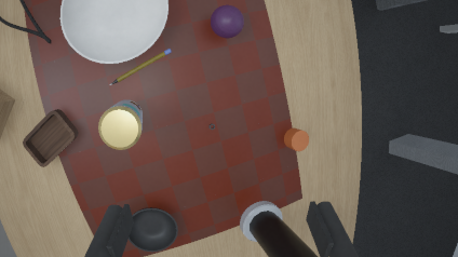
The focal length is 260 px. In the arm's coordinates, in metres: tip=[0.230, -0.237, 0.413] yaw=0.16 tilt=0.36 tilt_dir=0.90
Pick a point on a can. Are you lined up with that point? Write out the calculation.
Can: at (121, 124)
Where the gripper would land: (164, 118)
Error right in the image ≈ -0.061 m
Error up in the image ≈ 0.014 m (measured parallel to the ground, though from here the point appears below the landing spot)
Image right, in the arm's axes = (cos(yaw), sin(yaw)) = (cos(0.16), sin(0.16)) = (0.987, 0.159)
Image up, in the arm's axes = (-sin(yaw), cos(yaw)) = (-0.159, 0.987)
Move = error right × image right + error up × image up = -0.061 × (0.987, 0.159) + 0.014 × (-0.159, 0.987) = (-0.062, 0.004) m
Goal = tip + move = (0.230, -0.237) + (-0.062, 0.004) = (0.168, -0.233) m
Length of the move = √((-0.062)² + 0.004²) = 0.062 m
Lined up (within 0.02 m)? 0.062 ≥ 0.02, so no
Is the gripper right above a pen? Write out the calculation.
Pen: at (142, 66)
Where the gripper would land: (164, 118)
Error right in the image ≈ -0.035 m
Error up in the image ≈ 0.089 m
Image right, in the arm's axes = (cos(yaw), sin(yaw)) = (cos(0.16), sin(0.16)) = (0.987, 0.159)
Image up, in the arm's axes = (-sin(yaw), cos(yaw)) = (-0.159, 0.987)
Move = error right × image right + error up × image up = -0.035 × (0.987, 0.159) + 0.089 × (-0.159, 0.987) = (-0.049, 0.082) m
Goal = tip + move = (0.230, -0.237) + (-0.049, 0.082) = (0.181, -0.155) m
Length of the move = √((-0.049)² + 0.082²) = 0.096 m
Lined up (within 0.02 m)? 0.096 ≥ 0.02, so no
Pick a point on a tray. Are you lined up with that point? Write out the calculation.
Tray: at (50, 137)
Where the gripper would land: (164, 118)
Error right in the image ≈ -0.205 m
Error up in the image ≈ -0.023 m
Image right, in the arm's axes = (cos(yaw), sin(yaw)) = (cos(0.16), sin(0.16)) = (0.987, 0.159)
Image up, in the arm's axes = (-sin(yaw), cos(yaw)) = (-0.159, 0.987)
Move = error right × image right + error up × image up = -0.205 × (0.987, 0.159) + (-0.023) × (-0.159, 0.987) = (-0.199, -0.055) m
Goal = tip + move = (0.230, -0.237) + (-0.199, -0.055) = (0.031, -0.292) m
Length of the move = √((-0.199)² + (-0.055)²) = 0.206 m
Lined up (within 0.02 m)? 0.206 ≥ 0.02, so no
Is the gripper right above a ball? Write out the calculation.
Ball: at (227, 22)
Where the gripper would land: (164, 118)
Error right in the image ≈ 0.097 m
Error up in the image ≈ 0.155 m
Image right, in the arm's axes = (cos(yaw), sin(yaw)) = (cos(0.16), sin(0.16)) = (0.987, 0.159)
Image up, in the arm's axes = (-sin(yaw), cos(yaw)) = (-0.159, 0.987)
Move = error right × image right + error up × image up = 0.097 × (0.987, 0.159) + 0.155 × (-0.159, 0.987) = (0.071, 0.168) m
Goal = tip + move = (0.230, -0.237) + (0.071, 0.168) = (0.301, -0.069) m
Length of the move = √(0.071² + 0.168²) = 0.182 m
Lined up (within 0.02 m)? 0.182 ≥ 0.02, so no
